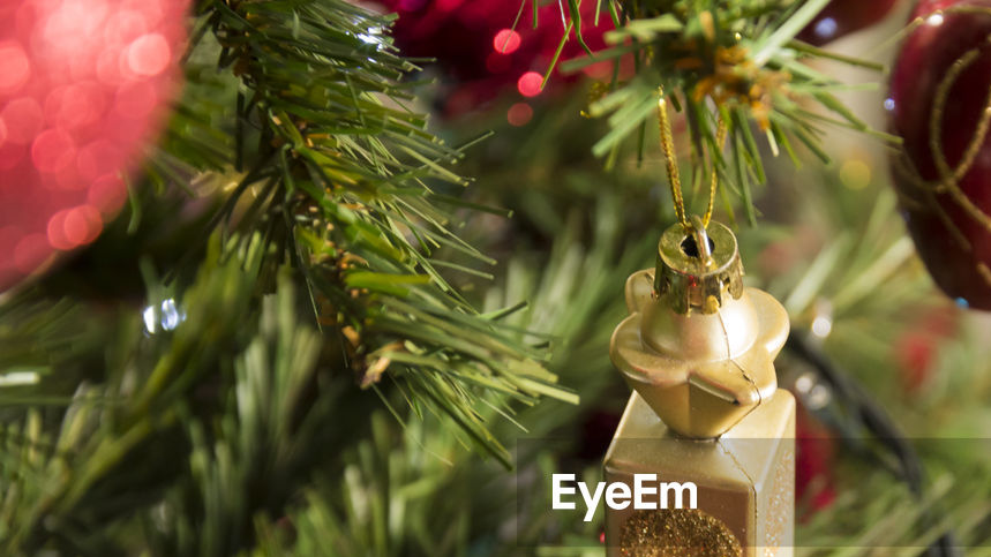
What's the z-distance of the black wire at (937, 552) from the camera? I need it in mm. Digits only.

391

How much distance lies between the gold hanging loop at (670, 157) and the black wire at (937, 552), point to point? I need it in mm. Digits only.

145

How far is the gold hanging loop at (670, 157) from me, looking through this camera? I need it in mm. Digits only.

276

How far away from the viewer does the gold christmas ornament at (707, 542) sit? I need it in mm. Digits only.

293

